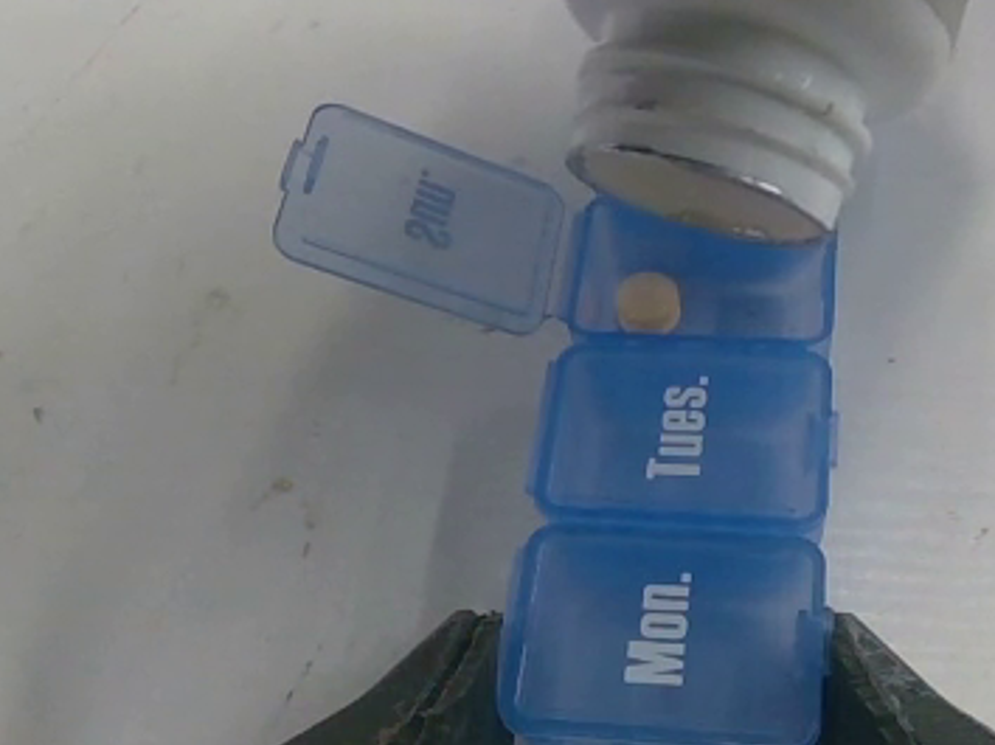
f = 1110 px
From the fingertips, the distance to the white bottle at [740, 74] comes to 2.8 in.
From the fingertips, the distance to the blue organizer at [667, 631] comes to 0.7 in.
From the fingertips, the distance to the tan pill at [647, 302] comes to 1.9 in.
